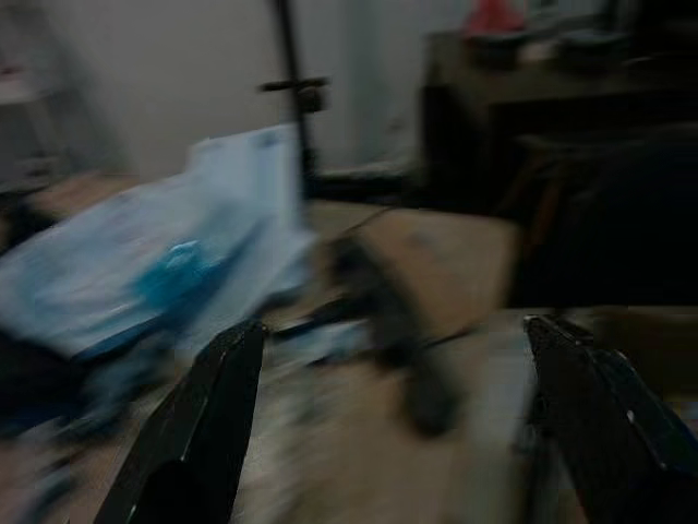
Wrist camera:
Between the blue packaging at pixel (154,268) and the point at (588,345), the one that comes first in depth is the point at (588,345).
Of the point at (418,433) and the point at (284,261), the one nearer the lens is the point at (418,433).
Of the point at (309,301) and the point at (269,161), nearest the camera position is the point at (309,301).
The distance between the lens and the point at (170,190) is 406 mm.
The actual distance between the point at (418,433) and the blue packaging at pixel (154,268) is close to 233 mm.
